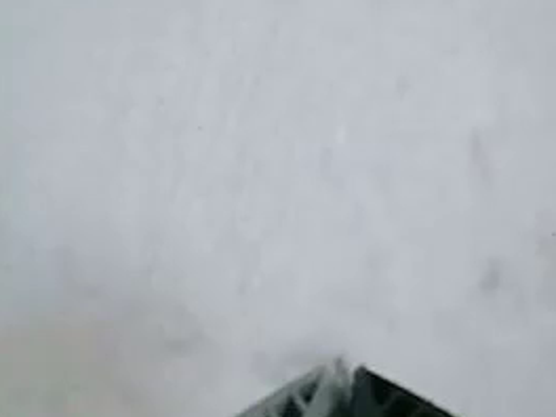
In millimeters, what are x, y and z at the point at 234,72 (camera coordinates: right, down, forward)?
(-10, -32, 225)

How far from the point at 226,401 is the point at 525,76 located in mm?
99

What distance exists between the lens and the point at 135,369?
0.207 m

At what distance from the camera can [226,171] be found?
21.8 cm

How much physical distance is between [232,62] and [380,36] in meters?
0.035

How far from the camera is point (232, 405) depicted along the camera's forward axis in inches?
7.98

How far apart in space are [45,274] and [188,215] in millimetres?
33

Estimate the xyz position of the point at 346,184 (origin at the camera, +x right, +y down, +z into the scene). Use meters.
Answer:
(0.015, -0.005, 0.214)

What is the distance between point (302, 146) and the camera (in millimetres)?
218

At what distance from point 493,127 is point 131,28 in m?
0.089

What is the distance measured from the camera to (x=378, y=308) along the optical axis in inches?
8.06

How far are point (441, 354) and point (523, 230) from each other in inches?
1.30

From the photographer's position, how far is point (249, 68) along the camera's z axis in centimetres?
22.5

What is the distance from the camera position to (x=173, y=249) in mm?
214

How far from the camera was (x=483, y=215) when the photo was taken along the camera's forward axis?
208 millimetres

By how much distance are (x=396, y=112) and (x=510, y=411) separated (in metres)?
0.071

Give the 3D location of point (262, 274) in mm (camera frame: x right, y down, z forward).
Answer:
(-3, 14, 210)

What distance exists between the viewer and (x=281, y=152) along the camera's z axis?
21.8cm
